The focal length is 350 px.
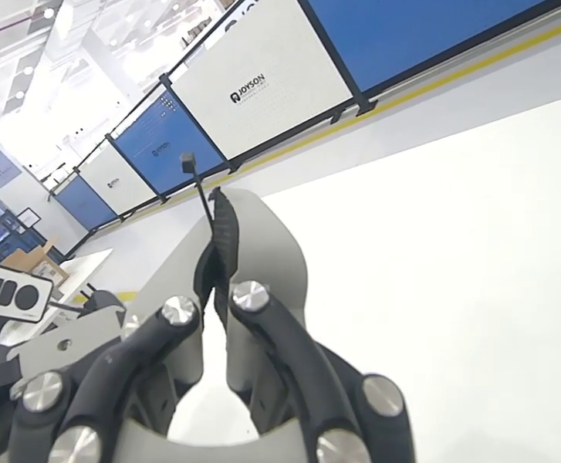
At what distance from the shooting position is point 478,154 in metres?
0.391

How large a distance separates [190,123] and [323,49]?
144.6 centimetres

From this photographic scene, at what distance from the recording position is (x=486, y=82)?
182.5 cm

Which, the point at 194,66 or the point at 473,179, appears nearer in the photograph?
the point at 473,179

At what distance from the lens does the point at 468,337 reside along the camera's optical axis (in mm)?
255

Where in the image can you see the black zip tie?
(202,200)

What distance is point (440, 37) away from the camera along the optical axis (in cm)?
204.4

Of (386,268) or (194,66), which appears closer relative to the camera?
(386,268)

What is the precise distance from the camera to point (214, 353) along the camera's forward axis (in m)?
0.394

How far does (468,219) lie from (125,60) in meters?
6.036

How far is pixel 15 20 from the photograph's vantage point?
3.987 meters

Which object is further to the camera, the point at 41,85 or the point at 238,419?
the point at 41,85

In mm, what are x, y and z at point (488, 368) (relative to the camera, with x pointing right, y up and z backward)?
(125, -83, -234)

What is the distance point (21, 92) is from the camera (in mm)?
4516

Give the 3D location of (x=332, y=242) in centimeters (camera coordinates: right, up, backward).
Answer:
(5.7, -1.2, -42.2)

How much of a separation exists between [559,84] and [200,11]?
5.306 m

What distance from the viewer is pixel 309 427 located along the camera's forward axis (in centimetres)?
6.6

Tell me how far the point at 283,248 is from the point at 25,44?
241.38 inches
